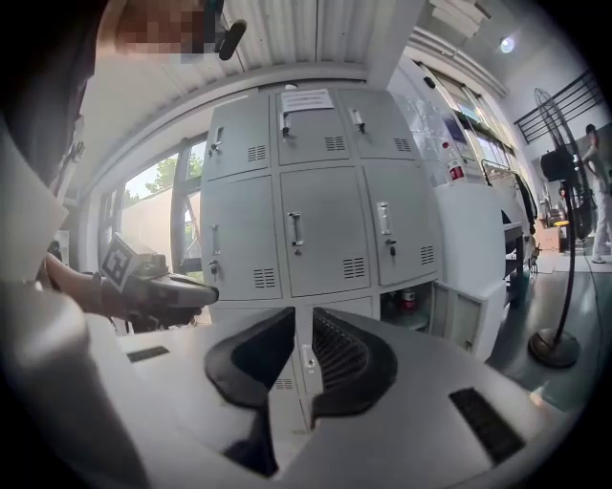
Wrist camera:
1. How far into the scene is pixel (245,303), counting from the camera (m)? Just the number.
0.450
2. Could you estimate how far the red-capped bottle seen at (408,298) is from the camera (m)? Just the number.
0.578
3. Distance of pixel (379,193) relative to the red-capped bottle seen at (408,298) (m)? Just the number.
0.517
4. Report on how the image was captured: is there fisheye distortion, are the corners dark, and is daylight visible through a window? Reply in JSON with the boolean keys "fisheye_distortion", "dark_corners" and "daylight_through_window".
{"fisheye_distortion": true, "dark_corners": true, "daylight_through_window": true}
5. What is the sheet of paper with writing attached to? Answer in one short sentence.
The paper is on the door of the middle locker in the top row.
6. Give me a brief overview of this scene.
A wide-angle view shows a bank of grey metal lockers with handles, keys and vents, with the gripper's dark jaws in front. Windows are on the left, where part of a person's arm is next to a dark device with a black-and-white marker. On the right are a standing fan and another person in the background.
